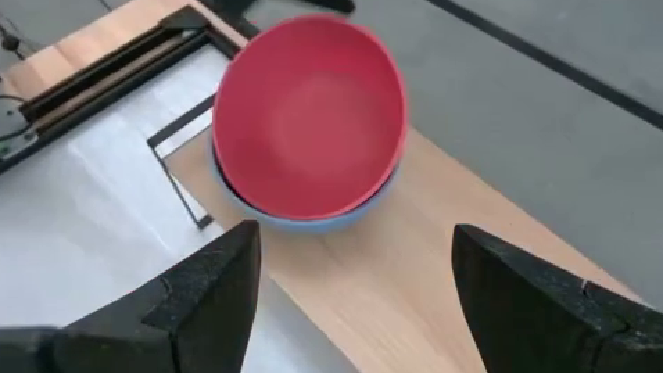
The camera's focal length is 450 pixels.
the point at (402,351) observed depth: 13.2 inches
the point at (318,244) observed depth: 14.7 inches
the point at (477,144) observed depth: 62.1 inches
